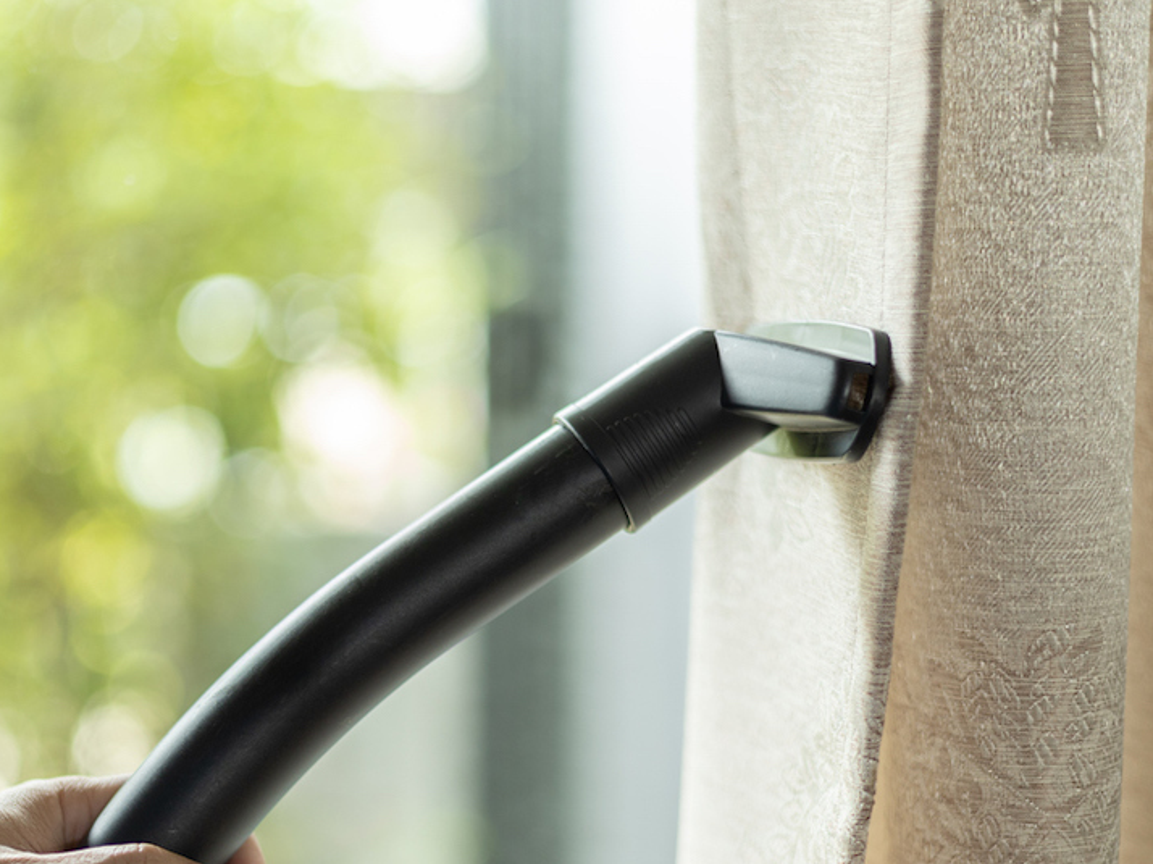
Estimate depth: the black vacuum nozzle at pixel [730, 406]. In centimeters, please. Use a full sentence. The distance from the camera to the black vacuum nozzle at pixel [730, 406] is 52.0 centimeters.
